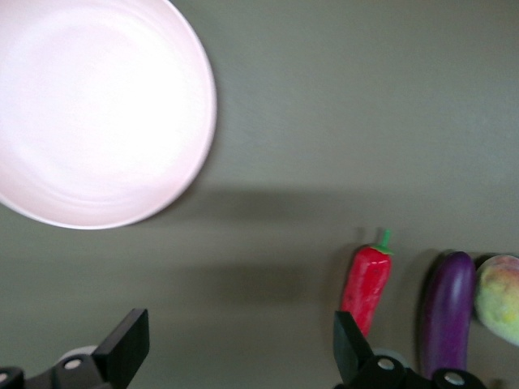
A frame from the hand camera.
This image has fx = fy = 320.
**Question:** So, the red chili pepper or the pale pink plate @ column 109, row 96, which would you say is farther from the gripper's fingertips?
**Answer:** pale pink plate

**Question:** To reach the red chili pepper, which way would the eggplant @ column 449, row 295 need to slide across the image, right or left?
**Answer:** left

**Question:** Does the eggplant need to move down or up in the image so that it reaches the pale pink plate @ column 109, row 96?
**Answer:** up

